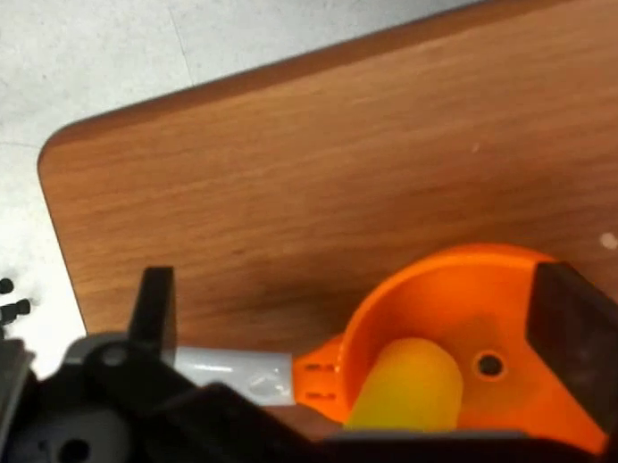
What is the direct line distance between the pan at (474, 256) and the point at (54, 1)? Answer in cm. Digits only.
102.9
Is it the point at (30, 341) or the block at (415, 382) that's farther from the camera?
point at (30, 341)
The point at (212, 390) and the block at (415, 382): distance? Answer in cm. Digits only.
12.4
Report the depth value at the pan at (474, 256). Answer in cm. Digits only.
21.2
Quick one: depth of the point at (68, 238)? Answer in cm. Digits only.
26.2
What is the depth value of the point at (212, 390)? Answer in cm. Digits only.
9.7
In this picture, how far from the camera is the point at (220, 338)? Answer in cm. Digits only.
26.0
The point at (220, 338) and the point at (499, 388): distance? Answer in cm. Digits only.
10.4
